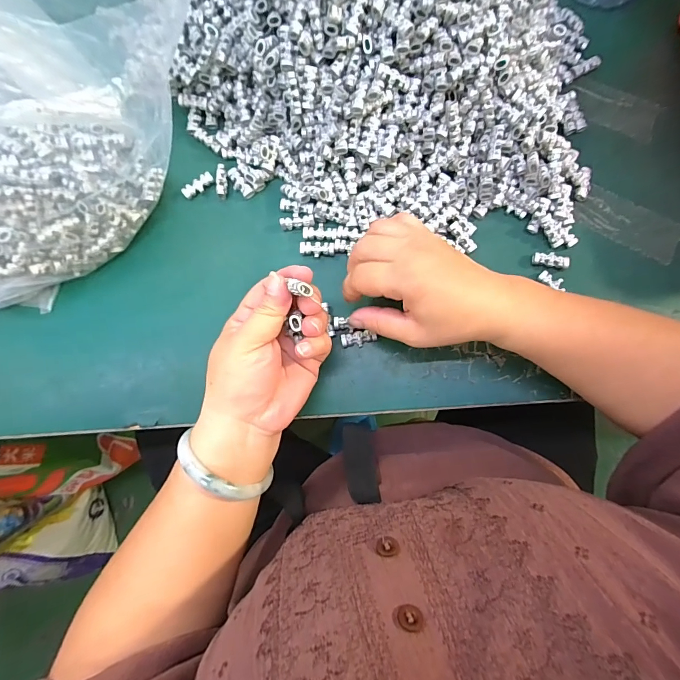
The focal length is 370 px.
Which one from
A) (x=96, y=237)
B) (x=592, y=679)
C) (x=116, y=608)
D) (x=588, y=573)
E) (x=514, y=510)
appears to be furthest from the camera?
(x=96, y=237)

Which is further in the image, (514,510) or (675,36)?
(675,36)

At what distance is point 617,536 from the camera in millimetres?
184

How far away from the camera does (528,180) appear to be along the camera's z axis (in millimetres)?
305

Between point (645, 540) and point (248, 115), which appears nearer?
point (645, 540)

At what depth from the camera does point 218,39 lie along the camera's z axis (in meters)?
0.322

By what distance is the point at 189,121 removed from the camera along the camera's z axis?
1.167 feet

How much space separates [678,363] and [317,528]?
0.262 metres

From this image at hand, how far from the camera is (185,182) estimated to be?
0.348m

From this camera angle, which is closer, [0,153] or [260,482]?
[260,482]

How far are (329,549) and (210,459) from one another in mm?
92

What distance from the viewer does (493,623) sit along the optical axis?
0.171 meters

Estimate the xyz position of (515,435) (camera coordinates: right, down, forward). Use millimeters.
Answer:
(232, 124, 468)

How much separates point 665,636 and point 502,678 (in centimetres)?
6.9

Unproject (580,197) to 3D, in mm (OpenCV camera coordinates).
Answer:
(221, -131, 314)

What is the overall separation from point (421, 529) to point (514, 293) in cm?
16.3

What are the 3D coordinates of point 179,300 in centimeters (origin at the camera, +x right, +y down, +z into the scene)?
(-13.7, -3.6, 33.9)

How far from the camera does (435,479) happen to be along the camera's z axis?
0.311 metres

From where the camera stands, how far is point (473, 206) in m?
0.320

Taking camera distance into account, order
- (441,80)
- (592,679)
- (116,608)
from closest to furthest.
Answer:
(592,679) → (116,608) → (441,80)

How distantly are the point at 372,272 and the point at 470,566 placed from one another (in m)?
0.180

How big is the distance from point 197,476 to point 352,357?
0.462 feet

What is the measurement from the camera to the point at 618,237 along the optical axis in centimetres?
30.8
